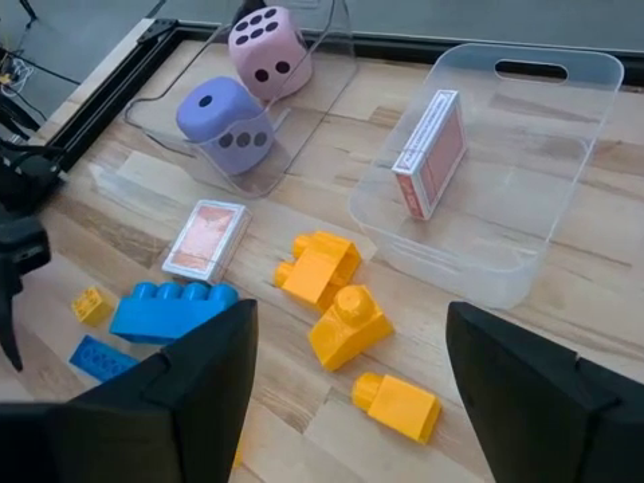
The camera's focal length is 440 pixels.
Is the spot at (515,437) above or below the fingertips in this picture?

The spot at (515,437) appears below the fingertips in the picture.

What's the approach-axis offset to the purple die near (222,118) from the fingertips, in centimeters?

37.2 centimeters from the fingertips.

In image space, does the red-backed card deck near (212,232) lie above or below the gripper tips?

In the image, the red-backed card deck near (212,232) is above the gripper tips.

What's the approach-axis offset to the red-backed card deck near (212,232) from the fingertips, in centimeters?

33.8 centimeters from the fingertips.

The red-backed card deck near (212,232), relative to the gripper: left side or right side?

The red-backed card deck near (212,232)? left.

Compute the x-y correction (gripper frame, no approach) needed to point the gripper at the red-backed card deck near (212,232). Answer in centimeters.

The gripper should go 11.7 centimeters left and 9.6 centimeters down.

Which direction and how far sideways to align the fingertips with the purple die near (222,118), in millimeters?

Approximately 106 millimeters left.

